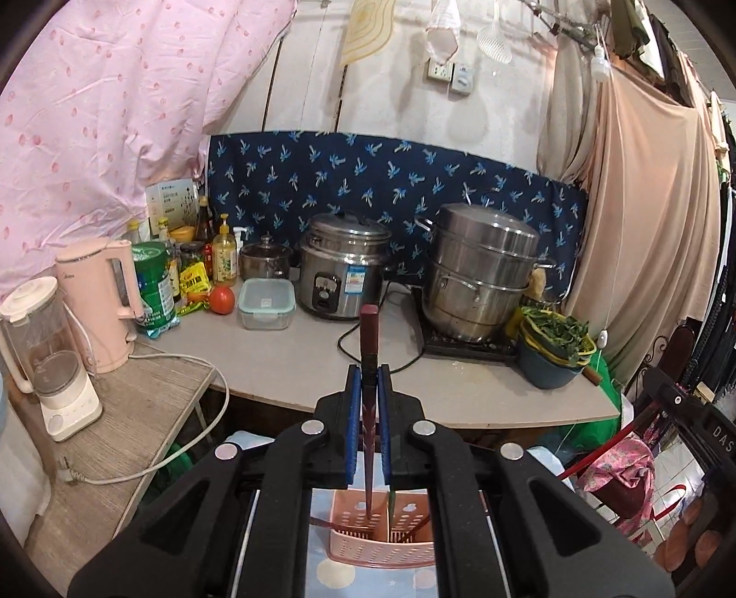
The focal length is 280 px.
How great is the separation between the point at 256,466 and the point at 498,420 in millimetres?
583

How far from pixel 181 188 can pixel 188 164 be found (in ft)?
0.300

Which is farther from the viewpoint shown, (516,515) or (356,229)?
(356,229)

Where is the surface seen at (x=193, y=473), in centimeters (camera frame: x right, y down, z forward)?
(-4.5, 4.5, 5.2)

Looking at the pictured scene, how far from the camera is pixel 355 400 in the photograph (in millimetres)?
94

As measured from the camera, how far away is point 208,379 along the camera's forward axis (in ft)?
1.486

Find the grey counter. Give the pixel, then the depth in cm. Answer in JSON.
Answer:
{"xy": [299, 364], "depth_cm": 59.1}

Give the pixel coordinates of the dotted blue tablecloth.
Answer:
(341,580)

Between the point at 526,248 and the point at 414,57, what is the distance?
82.5 cm

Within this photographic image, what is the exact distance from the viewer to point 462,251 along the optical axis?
61.4 centimetres

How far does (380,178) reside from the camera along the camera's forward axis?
0.865m

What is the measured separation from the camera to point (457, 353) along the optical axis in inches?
26.82

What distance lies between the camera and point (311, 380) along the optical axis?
0.553m

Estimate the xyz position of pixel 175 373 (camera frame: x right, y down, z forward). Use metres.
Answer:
(-0.370, 0.144, 0.438)

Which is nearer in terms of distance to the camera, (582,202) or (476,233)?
(476,233)

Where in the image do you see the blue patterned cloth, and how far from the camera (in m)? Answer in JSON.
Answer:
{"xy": [368, 184], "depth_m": 0.877}

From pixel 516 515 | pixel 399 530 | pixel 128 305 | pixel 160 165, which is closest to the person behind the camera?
pixel 516 515

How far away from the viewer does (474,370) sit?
66.6cm

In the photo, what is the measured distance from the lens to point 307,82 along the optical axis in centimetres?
81.1

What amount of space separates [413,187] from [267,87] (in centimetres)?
70.2

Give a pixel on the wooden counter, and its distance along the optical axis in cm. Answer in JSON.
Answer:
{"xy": [138, 414], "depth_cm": 32.5}

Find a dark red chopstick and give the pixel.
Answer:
[368, 350]
